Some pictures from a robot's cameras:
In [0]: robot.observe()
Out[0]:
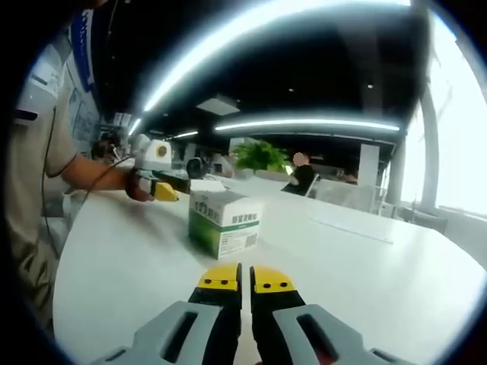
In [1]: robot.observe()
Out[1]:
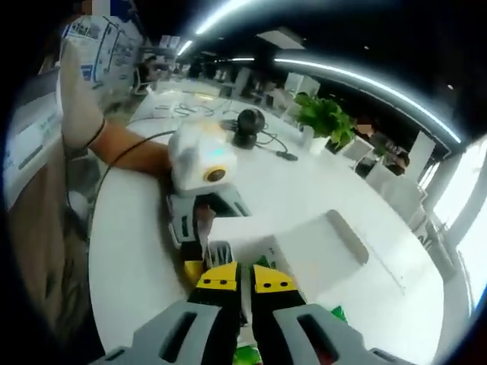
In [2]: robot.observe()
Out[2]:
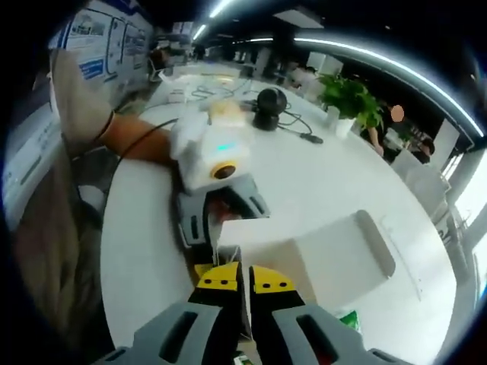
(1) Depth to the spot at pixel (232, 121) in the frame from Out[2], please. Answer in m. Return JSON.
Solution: {"estimate_m": 0.45}
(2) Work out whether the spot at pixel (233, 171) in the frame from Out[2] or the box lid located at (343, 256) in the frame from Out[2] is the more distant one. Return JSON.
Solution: {"estimate": "spot at pixel (233, 171) in the frame from Out[2]"}
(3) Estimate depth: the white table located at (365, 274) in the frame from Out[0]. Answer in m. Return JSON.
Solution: {"estimate_m": 0.17}
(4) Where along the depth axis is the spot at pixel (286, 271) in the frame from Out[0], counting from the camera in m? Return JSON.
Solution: {"estimate_m": 0.18}
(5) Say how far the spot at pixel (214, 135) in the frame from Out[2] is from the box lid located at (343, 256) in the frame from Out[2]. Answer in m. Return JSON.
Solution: {"estimate_m": 0.17}
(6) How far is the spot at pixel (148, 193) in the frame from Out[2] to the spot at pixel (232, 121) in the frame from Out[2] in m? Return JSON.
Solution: {"estimate_m": 0.32}
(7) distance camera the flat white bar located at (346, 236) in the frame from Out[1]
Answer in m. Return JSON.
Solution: {"estimate_m": 0.15}
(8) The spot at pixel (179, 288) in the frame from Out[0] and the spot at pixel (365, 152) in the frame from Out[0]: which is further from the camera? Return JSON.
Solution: {"estimate": "spot at pixel (365, 152) in the frame from Out[0]"}
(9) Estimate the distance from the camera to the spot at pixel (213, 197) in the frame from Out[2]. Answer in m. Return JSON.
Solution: {"estimate_m": 0.21}
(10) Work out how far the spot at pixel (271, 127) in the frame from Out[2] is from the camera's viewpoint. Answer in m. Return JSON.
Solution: {"estimate_m": 0.48}
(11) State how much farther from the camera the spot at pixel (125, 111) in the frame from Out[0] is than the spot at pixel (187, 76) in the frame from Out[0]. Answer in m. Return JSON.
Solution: {"estimate_m": 0.99}
